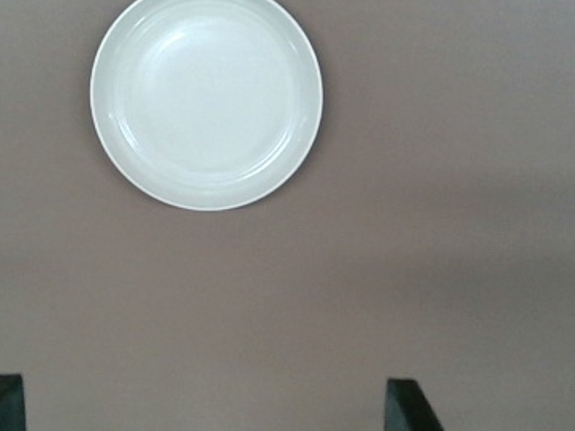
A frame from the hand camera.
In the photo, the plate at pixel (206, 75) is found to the left of the gripper.
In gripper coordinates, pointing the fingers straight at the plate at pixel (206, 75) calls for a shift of 25 mm left and 97 mm up.
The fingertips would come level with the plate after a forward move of 391 mm.
